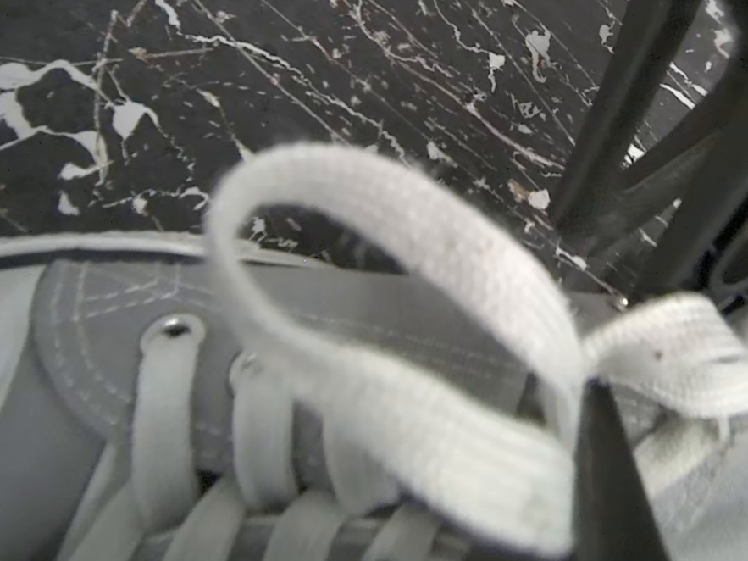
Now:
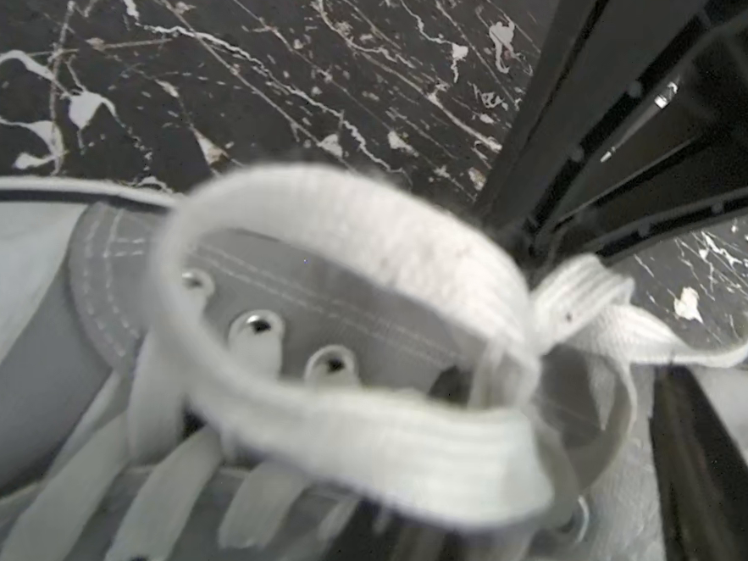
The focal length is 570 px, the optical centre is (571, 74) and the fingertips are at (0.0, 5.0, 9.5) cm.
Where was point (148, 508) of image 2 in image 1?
out of view
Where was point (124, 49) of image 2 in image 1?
[166, 59]
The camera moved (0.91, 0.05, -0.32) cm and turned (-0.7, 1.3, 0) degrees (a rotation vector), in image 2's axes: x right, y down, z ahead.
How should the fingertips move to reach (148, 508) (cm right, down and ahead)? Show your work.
Match in image 1: out of view, so can't triangulate
Depth ~ 9.4 cm
Right of the camera ~ -7.0 cm
Down from the camera ~ 6.8 cm
From the fingertips = (right, down, depth) - fingertips = (-7.0, 6.8, 9.4) - (0.0, 5.0, 9.5) = (-7.0, 1.8, -0.1) cm
Between the fingers? no
